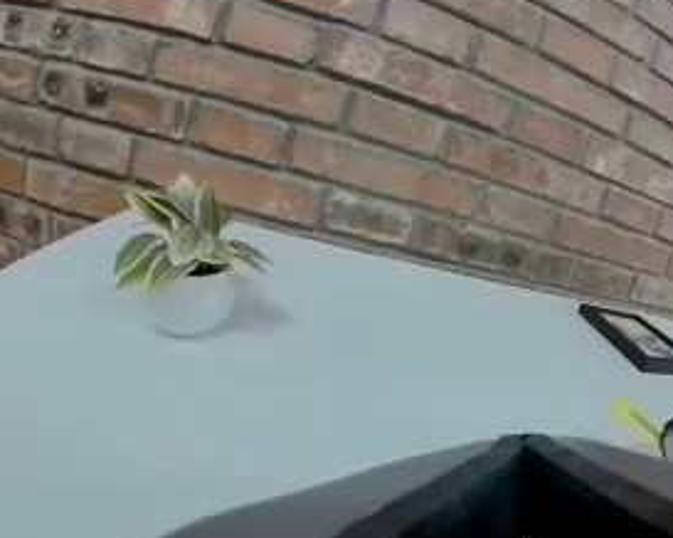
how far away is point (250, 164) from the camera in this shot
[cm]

45.2 cm.

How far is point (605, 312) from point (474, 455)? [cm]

43.9 cm.

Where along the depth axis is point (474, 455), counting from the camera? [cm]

9.2 cm.

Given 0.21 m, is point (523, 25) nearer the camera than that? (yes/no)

No.

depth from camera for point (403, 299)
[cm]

36.4 cm.

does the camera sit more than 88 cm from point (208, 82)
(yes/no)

No.

